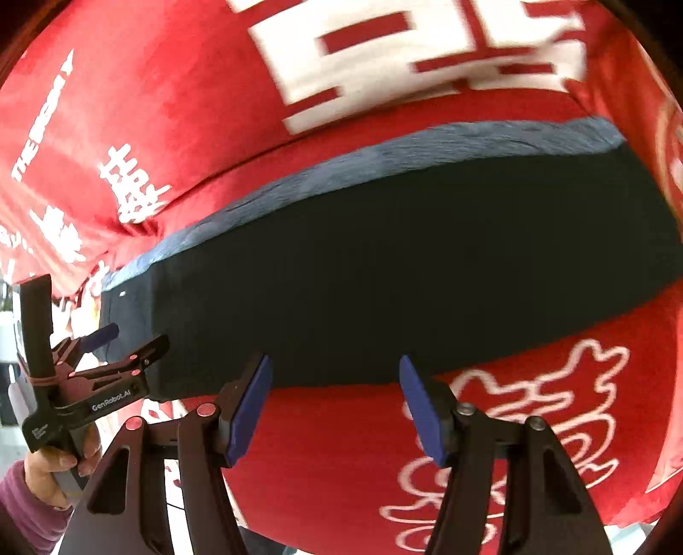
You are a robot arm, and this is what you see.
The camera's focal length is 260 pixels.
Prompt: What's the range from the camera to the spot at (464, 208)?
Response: The spot at (464, 208) sits about 0.156 meters away.

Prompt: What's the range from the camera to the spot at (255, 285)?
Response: The spot at (255, 285) sits about 0.217 meters away.

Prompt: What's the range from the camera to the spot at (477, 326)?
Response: The spot at (477, 326) sits about 0.144 meters away.

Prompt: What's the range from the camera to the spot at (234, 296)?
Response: The spot at (234, 296) sits about 0.225 meters away.

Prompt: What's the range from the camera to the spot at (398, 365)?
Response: The spot at (398, 365) sits about 0.161 meters away.

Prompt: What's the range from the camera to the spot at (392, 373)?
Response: The spot at (392, 373) sits about 0.162 meters away.

